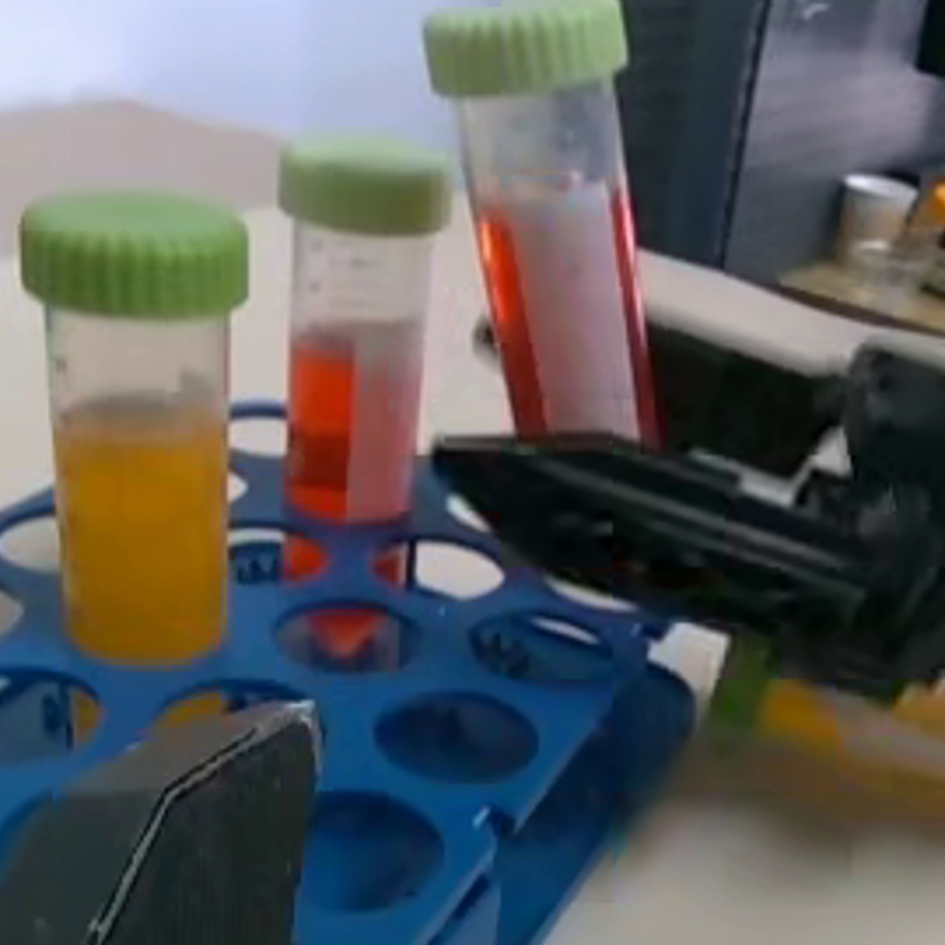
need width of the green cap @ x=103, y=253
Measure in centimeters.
3.4 cm
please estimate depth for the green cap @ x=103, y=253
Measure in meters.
0.209 m
